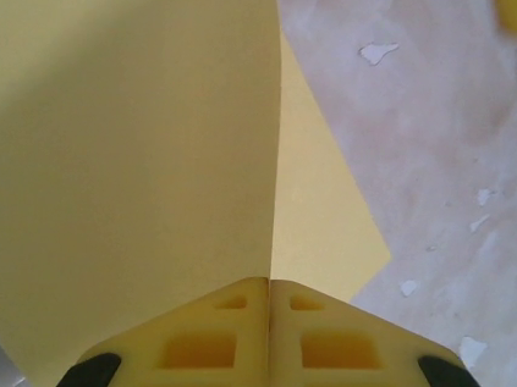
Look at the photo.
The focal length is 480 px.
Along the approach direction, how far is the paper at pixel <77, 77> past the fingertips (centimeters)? around 3.6cm
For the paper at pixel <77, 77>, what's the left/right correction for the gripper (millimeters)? 45mm to the left
